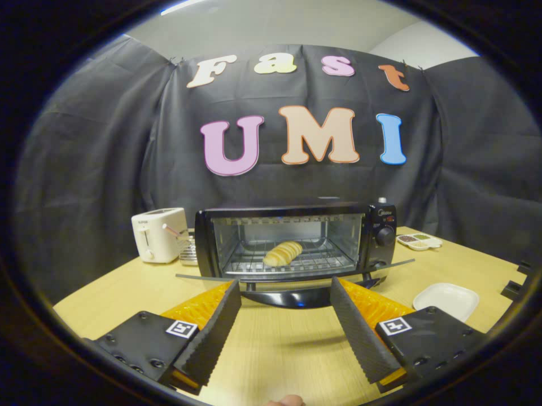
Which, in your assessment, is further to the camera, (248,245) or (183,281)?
(248,245)

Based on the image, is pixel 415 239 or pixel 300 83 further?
pixel 300 83

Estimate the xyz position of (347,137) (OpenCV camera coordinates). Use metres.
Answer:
(0.332, -0.338, 0.726)

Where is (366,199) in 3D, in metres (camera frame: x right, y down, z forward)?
(0.429, -0.023, 0.760)

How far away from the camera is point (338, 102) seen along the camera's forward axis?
0.71 m

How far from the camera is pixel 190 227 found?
83.5 centimetres

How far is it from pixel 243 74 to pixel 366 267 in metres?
1.07

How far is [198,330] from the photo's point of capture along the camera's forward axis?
64 mm

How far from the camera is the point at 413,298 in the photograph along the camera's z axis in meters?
0.23

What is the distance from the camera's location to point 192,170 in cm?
80.7

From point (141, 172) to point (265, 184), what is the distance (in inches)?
26.72

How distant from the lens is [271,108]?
73.7cm

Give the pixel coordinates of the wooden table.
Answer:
(274,349)

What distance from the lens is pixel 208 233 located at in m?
0.27

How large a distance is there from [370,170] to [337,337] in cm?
77.4

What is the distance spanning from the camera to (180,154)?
2.633 feet

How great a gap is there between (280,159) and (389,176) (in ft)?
1.72

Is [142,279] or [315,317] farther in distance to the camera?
[142,279]
